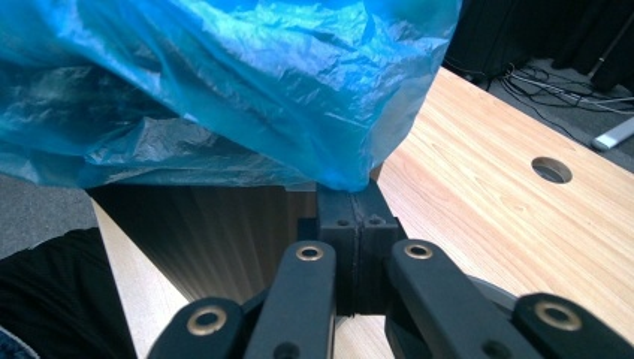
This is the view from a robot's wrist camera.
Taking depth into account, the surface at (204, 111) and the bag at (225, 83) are 9 millimetres apart.
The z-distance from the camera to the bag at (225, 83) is 79 millimetres.
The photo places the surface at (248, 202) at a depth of 154 millimetres.
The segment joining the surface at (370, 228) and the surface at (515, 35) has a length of 1904 millimetres.
